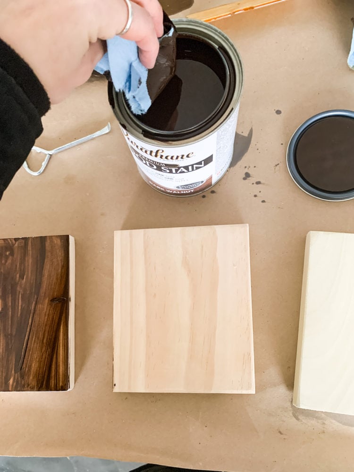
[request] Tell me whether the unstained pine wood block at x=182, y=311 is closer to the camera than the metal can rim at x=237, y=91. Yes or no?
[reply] No.
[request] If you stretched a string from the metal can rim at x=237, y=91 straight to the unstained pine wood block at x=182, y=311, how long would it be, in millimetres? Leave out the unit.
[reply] 224
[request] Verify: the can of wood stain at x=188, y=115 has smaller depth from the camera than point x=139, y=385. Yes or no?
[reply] Yes.
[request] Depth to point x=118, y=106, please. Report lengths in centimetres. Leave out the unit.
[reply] 43.5
